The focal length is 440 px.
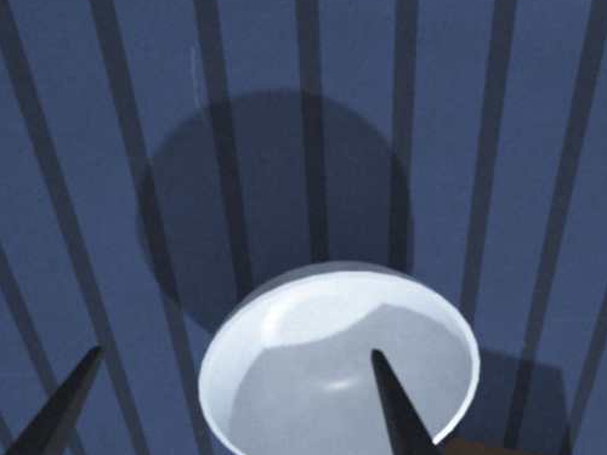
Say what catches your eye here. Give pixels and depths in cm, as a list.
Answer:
- bowl [321, 373]: 26.5 cm

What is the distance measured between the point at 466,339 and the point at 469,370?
0.072 ft

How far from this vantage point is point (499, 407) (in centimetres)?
29.9

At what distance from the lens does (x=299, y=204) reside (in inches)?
8.59

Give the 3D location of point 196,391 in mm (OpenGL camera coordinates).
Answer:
(-66, -100, -268)

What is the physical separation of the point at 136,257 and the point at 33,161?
66 millimetres

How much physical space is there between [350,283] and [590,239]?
0.129 metres

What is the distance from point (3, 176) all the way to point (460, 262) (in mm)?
233

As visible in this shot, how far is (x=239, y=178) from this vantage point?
0.209 meters

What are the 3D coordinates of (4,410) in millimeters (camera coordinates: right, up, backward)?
(-184, -112, -260)

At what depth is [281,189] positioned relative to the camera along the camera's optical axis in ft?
0.701

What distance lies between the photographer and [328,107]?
0.198 m

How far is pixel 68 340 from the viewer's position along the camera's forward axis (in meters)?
0.241

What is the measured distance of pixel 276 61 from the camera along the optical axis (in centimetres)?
18.6

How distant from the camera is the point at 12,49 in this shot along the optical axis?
172 mm
